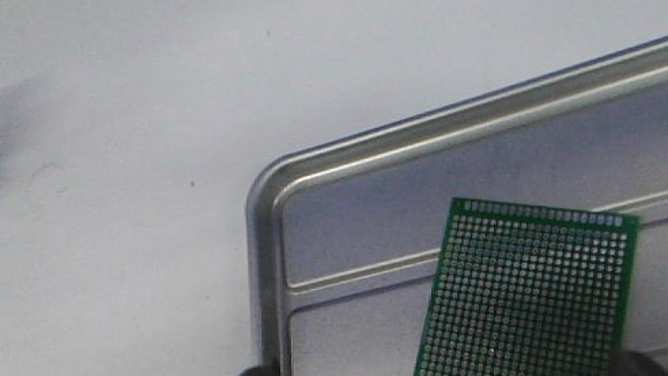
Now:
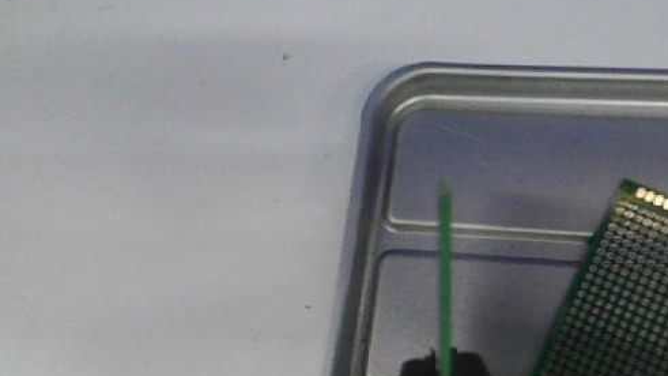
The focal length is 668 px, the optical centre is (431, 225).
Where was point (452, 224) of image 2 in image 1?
[335, 274]
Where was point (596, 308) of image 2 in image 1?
[451, 308]
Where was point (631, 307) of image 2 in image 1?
[477, 299]
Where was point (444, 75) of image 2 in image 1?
[302, 161]
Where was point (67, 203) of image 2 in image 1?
[66, 346]
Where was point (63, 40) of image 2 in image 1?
[39, 223]
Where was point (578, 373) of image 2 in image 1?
[448, 365]
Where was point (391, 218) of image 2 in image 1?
[290, 285]
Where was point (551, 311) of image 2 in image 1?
[420, 321]
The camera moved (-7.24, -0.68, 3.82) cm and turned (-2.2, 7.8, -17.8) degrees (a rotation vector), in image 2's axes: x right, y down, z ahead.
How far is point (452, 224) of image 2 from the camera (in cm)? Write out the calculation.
In image 1: (335, 274)
Lens distortion: small
Without the rotation = (335, 274) rotated by (2.2, -7.8, 17.8) degrees = (235, 203)
Parallax in x = 235 - 452 = -217 px
Pixels from centre = 235 - 431 = -196 px
Depth = (focal length * move right - pixels from centre * move ahead) / parallax = (668 * (-7.24) - (-196) * 3.82) / (-217) = (-4836.32 - (-748.72)) / (-217) = -4087.6 / (-217) = 18.8 cm
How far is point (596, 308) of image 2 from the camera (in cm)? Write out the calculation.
In image 1: (451, 308)
Lens distortion: small
Without the rotation = (451, 308) rotated by (2.2, -7.8, 17.8) degrees = (339, 271)
Parallax in x = 339 - 596 = -257 px
Pixels from centre = 339 - 431 = -92 px
Depth = (focal length * move right - pixels from centre * move ahead) / parallax = (668 * (-7.24) - (-92) * 3.82) / (-257) = (-4836.32 - (-351.44)) / (-257) = -4484.88 / (-257) = 17.5 cm
